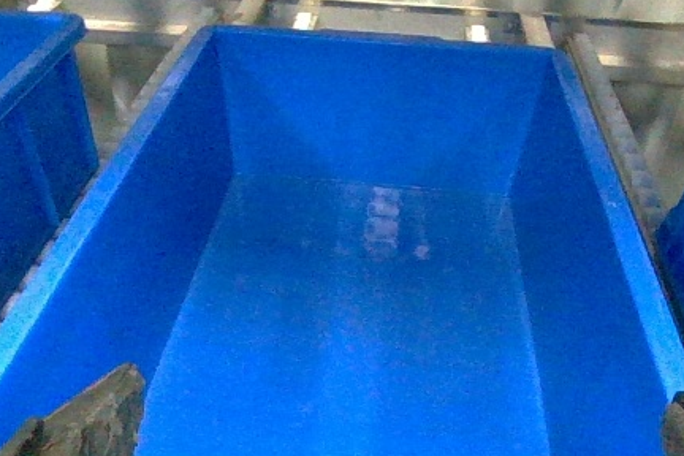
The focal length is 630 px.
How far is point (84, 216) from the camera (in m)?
0.392
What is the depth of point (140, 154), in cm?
46.0
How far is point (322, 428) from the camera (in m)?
0.480
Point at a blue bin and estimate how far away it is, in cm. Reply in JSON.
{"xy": [363, 255], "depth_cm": 63.6}
